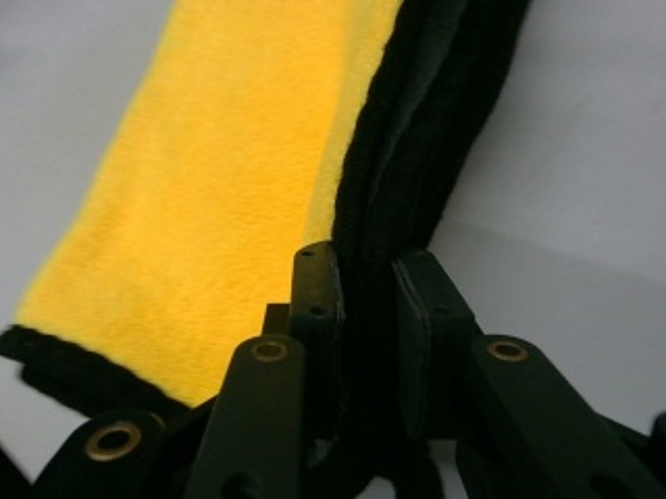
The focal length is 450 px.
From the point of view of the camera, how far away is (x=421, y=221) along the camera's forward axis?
0.118 m

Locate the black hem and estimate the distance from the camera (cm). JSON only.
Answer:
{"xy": [400, 208], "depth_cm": 10.9}

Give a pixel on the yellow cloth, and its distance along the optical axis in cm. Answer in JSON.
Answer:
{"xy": [213, 188], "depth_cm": 16.4}

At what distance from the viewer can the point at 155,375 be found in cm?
13.3

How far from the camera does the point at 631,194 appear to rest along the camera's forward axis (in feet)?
0.402

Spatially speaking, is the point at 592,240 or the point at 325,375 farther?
the point at 592,240

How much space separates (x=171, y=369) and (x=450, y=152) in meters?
0.101

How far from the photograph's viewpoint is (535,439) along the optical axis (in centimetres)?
5.2

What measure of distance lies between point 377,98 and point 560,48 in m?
0.067

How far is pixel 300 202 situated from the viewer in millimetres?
145

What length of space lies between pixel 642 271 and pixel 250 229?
4.35 inches

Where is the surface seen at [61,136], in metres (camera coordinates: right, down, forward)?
(-0.134, -0.056, 0.217)

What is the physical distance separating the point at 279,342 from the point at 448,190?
0.247 ft

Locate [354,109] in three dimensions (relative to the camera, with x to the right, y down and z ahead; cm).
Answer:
(0.7, -4.4, 14.2)

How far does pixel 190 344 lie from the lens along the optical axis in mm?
132

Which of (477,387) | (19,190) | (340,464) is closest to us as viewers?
(477,387)

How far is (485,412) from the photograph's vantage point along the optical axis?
0.062 m

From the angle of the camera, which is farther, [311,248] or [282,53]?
[282,53]

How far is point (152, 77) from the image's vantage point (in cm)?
19.4
